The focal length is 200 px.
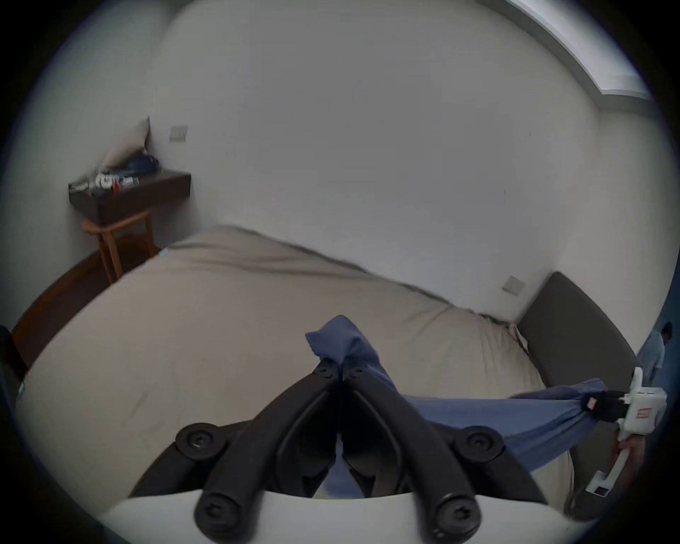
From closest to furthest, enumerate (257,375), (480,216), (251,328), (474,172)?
(257,375)
(251,328)
(474,172)
(480,216)

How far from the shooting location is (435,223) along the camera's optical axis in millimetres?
842

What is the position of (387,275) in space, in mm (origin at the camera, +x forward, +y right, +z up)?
(1001, 239, -10)

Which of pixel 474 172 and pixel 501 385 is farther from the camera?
pixel 474 172

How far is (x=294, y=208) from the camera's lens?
2.964 ft

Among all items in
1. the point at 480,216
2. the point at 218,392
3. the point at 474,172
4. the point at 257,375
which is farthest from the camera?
the point at 480,216

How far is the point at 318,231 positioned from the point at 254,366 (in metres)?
0.68

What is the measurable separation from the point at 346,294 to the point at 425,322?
362 mm

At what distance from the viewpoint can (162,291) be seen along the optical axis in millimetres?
478

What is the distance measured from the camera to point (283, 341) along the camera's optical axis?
51.2 cm

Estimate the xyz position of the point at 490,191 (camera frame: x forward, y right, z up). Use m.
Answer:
(0.720, 0.699, 0.379)

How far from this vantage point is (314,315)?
639 mm

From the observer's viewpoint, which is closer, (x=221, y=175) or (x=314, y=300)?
(x=314, y=300)

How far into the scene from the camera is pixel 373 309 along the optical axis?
30.22 inches

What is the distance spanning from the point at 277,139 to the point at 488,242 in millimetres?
1130

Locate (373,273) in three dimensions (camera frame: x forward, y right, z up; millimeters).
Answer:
(1008, 165, -3)

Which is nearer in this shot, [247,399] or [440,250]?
[247,399]

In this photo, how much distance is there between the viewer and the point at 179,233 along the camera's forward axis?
1075 mm

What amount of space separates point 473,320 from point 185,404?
1238 millimetres

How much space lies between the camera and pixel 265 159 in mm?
805

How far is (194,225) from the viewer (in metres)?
1.03

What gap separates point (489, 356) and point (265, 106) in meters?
1.53

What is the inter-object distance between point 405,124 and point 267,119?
611mm
